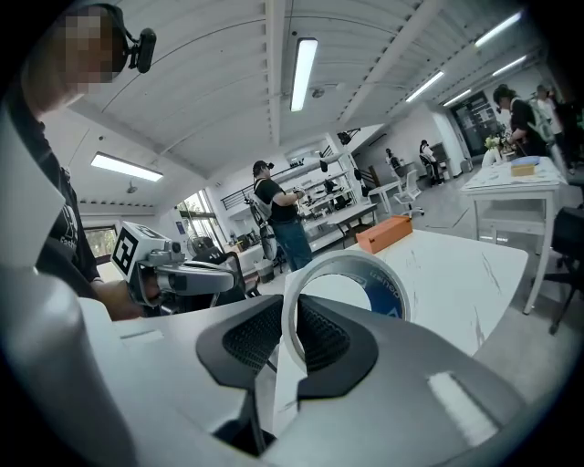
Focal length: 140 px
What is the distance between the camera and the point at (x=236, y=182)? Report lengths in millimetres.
4291 millimetres
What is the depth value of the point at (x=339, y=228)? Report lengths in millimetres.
2383 millimetres
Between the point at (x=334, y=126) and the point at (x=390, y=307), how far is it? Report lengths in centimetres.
423.7 centimetres
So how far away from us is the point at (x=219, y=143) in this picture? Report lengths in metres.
2.271 metres
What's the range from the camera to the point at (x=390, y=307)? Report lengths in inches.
4.1 inches
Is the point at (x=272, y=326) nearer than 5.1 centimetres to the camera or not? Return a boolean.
False
